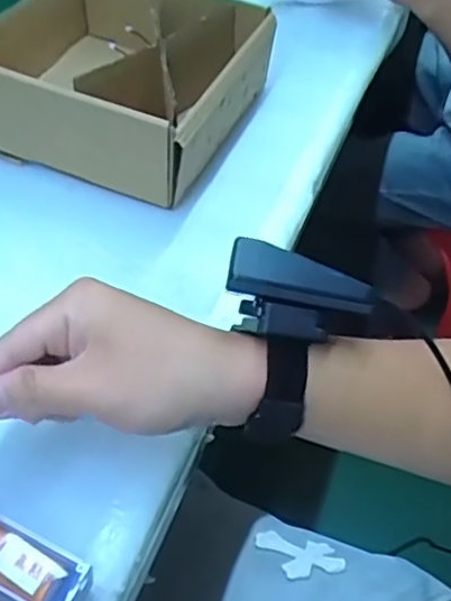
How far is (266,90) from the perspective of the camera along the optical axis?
1.900ft

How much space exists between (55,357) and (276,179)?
0.25 metres

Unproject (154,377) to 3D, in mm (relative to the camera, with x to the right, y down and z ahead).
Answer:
(-32, 34, 302)

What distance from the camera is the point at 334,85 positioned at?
59.7cm

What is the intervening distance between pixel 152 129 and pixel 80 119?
0.181 ft

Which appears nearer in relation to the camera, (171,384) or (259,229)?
(171,384)

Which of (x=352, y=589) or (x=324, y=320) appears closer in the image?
(x=324, y=320)

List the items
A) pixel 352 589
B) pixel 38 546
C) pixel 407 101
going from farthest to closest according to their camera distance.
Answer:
pixel 407 101 > pixel 352 589 > pixel 38 546

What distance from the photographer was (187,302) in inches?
17.28

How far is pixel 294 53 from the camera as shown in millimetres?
625

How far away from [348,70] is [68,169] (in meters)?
0.29

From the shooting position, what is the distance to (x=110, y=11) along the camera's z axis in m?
0.59

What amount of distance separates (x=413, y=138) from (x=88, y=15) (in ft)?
1.60

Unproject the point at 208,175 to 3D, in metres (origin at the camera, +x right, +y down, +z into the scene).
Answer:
(-0.013, -0.095, 0.500)

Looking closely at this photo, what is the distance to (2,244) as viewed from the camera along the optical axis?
453mm

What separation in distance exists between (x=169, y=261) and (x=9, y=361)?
0.554ft

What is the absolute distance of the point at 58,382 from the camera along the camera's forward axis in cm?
29.8

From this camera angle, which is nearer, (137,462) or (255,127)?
(137,462)

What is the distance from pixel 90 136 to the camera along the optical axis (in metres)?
0.45

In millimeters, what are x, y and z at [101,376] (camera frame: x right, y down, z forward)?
(-55, 33, 297)

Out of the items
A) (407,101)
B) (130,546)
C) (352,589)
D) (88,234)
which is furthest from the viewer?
(407,101)

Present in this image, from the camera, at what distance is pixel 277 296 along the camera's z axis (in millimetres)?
308

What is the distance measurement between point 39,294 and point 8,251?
40 millimetres
